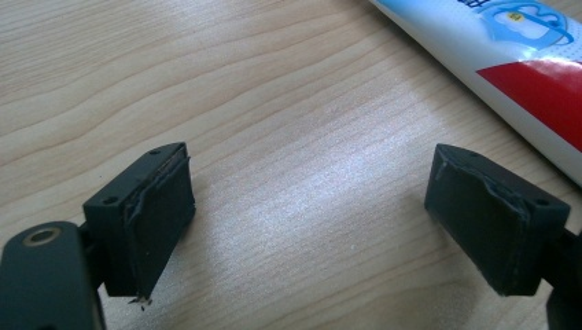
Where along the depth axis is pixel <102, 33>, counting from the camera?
13.5 centimetres
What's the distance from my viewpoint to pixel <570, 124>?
9.4 centimetres
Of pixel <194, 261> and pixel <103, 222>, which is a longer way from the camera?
pixel <194, 261>
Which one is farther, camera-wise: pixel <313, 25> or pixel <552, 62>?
pixel <313, 25>
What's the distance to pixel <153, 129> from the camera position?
11.5 centimetres
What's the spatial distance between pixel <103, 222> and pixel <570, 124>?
13.4 centimetres
